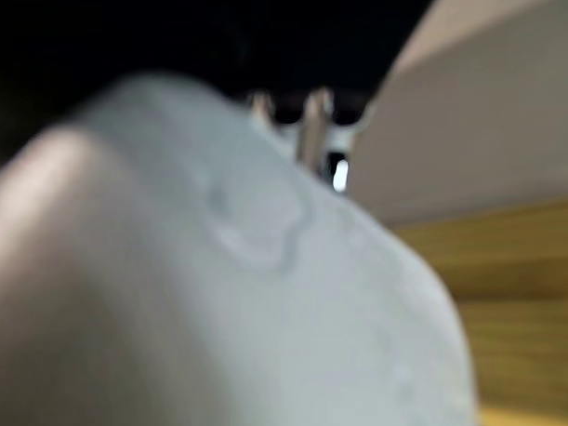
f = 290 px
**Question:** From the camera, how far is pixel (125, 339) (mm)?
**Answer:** about 45mm

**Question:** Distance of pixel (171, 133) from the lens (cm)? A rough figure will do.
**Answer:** about 6cm

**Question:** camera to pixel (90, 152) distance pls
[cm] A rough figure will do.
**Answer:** about 5cm

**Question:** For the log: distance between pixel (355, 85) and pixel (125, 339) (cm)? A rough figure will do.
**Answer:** about 8cm

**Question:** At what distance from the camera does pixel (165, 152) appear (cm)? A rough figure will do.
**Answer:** about 6cm

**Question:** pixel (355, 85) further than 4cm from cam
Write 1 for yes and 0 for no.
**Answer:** 1

